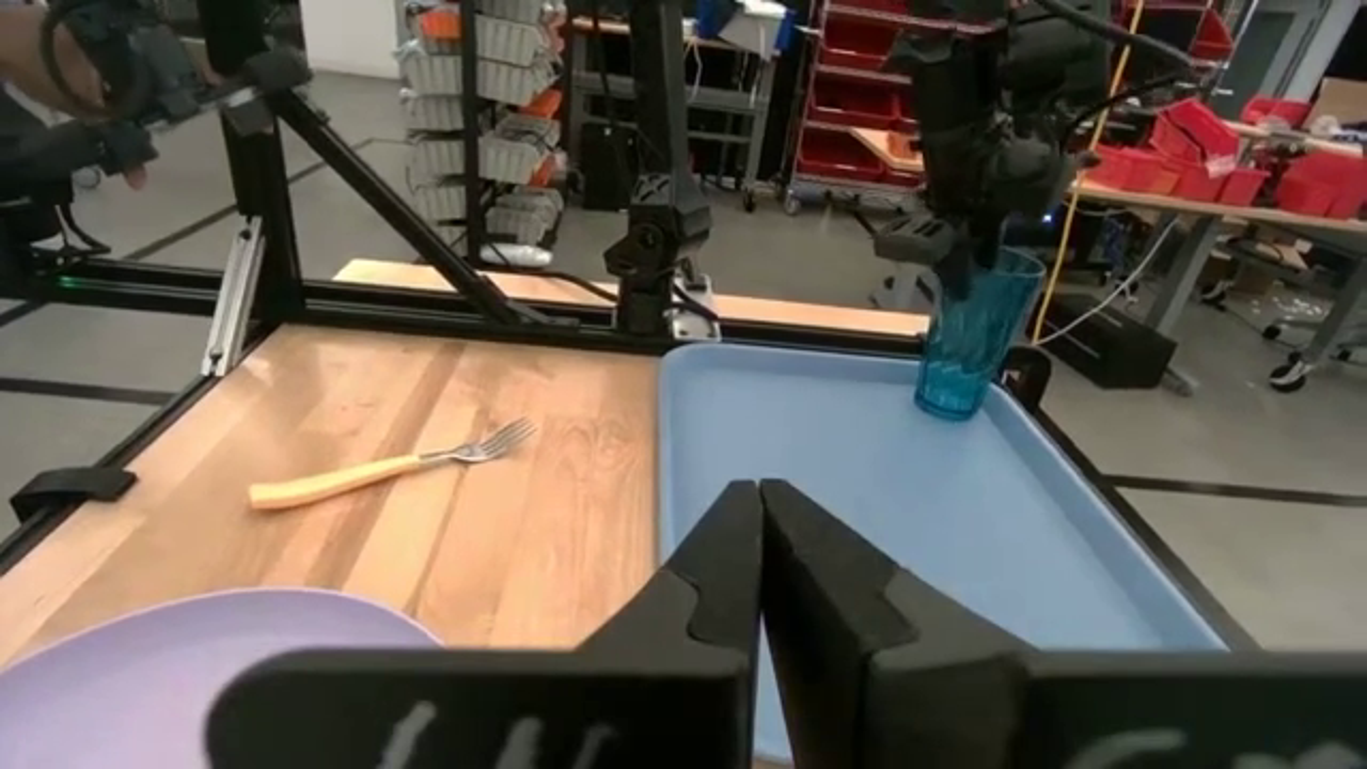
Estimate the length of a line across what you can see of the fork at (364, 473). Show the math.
Actual size ≈ 19.3 cm
Edges: (250, 502), (532, 433)
Size in pixels = √((532 - 250)² + (502 - 433)²) = 290 px
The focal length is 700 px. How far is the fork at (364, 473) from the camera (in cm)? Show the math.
Distance from the camera = focal length · actual size / size in pixels = 700 · 19.3 / 290 = 46.6 cm
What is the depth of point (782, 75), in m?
3.56
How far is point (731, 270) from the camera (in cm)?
297.4
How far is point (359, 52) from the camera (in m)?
4.32
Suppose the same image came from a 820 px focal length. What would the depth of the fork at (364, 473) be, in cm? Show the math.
Distance from the camera = focal length · actual size / size in pixels = 820 · 19.3 / 290 = 54.6 cm
